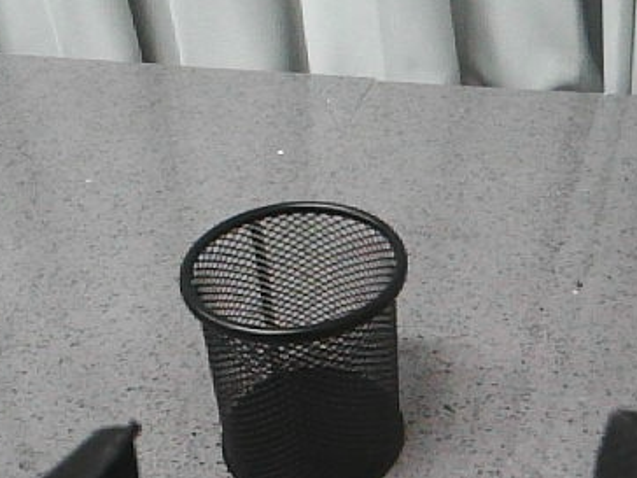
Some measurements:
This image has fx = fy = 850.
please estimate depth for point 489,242 In this image, the depth of point 489,242 is roughly 50.2 centimetres.
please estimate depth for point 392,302 In this image, the depth of point 392,302 is roughly 33.2 centimetres.
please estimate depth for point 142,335 In this image, the depth of point 142,335 is roughly 45.8 centimetres.
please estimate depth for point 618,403 In this image, the depth of point 618,403 is roughly 38.6 centimetres.
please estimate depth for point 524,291 In this image, the depth of point 524,291 is roughly 46.1 centimetres.
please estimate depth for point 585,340 In this image, the depth of point 585,340 is roughly 42.3 centimetres.
